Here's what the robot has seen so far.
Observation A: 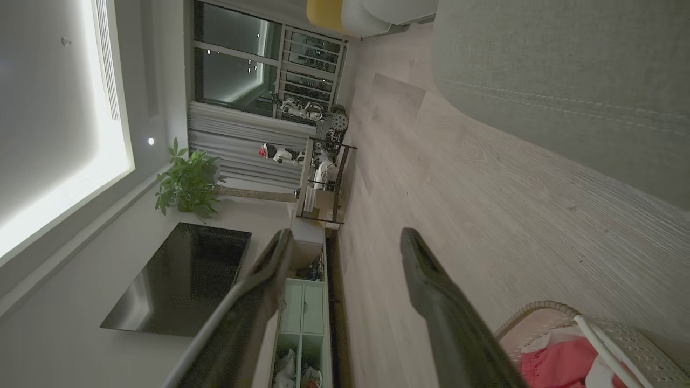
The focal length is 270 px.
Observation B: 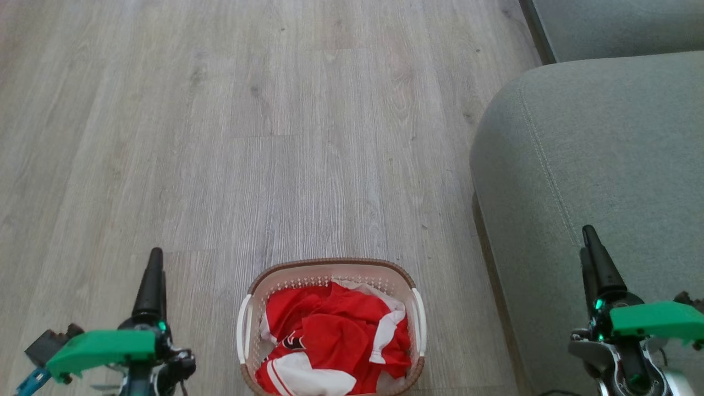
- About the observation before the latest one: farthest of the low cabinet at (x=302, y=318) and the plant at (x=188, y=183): the plant
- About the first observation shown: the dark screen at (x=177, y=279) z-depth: 7 feet
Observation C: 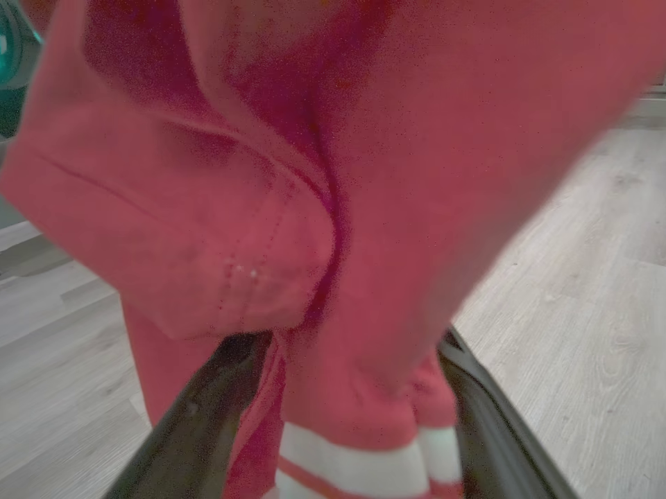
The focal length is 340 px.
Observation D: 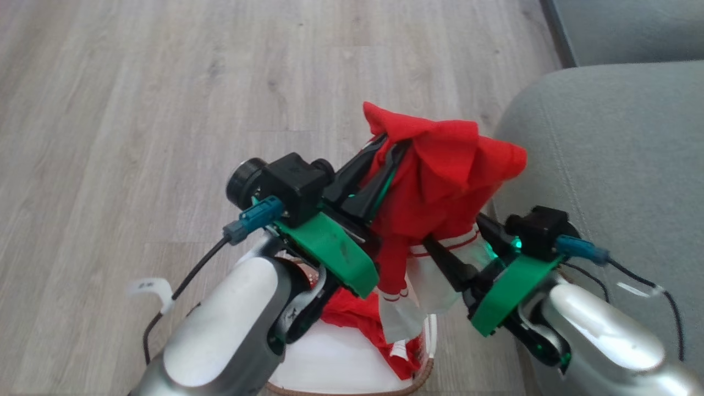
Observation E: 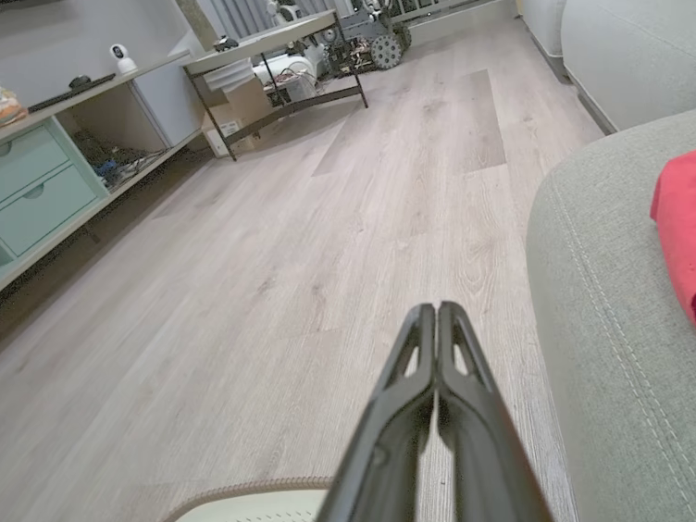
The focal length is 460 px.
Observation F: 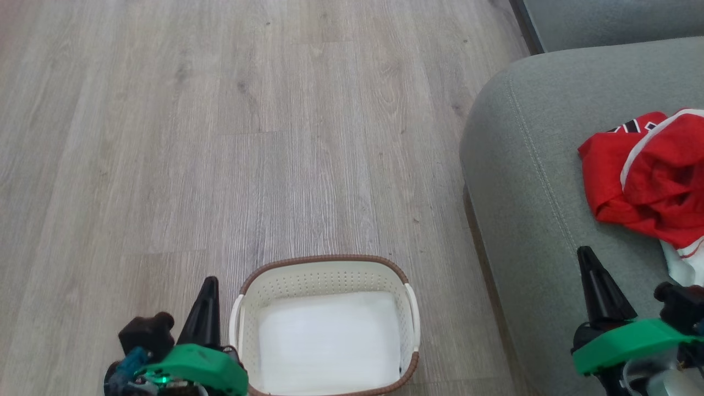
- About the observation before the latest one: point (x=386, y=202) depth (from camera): 4 feet
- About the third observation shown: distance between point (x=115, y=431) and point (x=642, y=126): 11 feet
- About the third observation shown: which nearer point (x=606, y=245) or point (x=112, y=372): point (x=112, y=372)
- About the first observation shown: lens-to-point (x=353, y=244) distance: 7 feet
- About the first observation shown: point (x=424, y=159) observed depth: 4 feet
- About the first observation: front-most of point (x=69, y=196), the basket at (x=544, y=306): the basket at (x=544, y=306)
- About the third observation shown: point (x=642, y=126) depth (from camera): 8 feet
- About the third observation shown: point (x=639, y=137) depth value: 7 feet
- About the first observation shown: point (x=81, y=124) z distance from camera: 8 feet
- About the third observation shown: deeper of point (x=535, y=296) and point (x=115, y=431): point (x=535, y=296)
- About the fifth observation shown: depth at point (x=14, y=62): 7 feet
